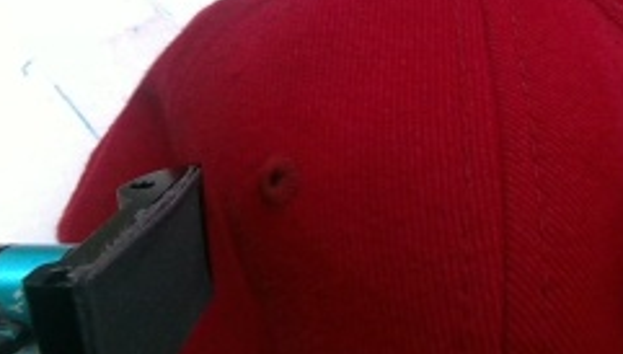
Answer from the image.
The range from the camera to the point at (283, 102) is 9.1 cm.
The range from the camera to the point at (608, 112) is 8.8 cm.
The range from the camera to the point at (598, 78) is 8.9 cm.
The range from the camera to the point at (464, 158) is 8.2 cm.
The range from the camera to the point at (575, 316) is 8.0 cm.
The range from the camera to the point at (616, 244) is 8.5 cm.
